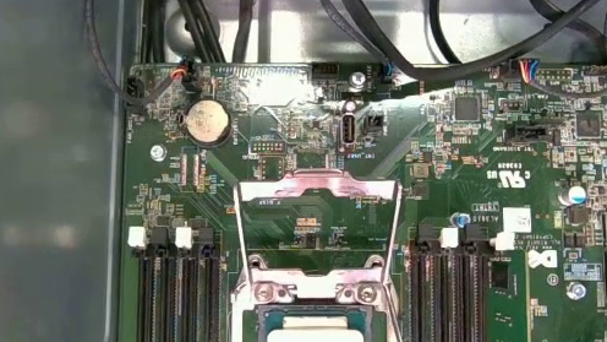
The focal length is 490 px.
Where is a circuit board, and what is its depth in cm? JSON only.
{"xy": [506, 305], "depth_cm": 20.3}
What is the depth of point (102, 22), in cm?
20.9
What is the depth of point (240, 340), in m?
0.220
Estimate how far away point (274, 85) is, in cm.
23.3
